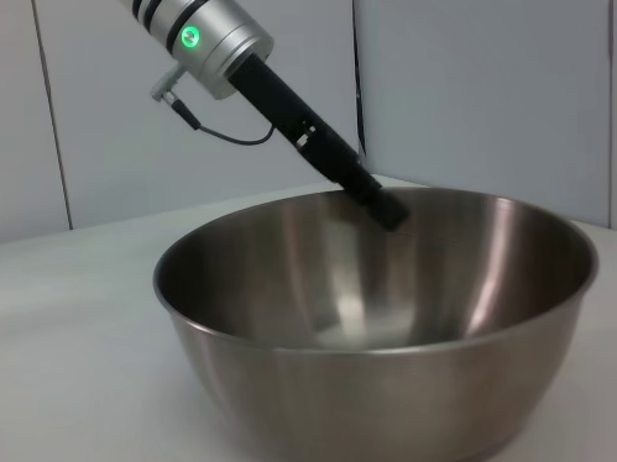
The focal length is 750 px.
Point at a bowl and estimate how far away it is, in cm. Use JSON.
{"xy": [382, 372], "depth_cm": 30.8}
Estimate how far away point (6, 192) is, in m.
0.853
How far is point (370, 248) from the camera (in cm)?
49.9
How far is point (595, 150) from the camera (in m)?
0.689
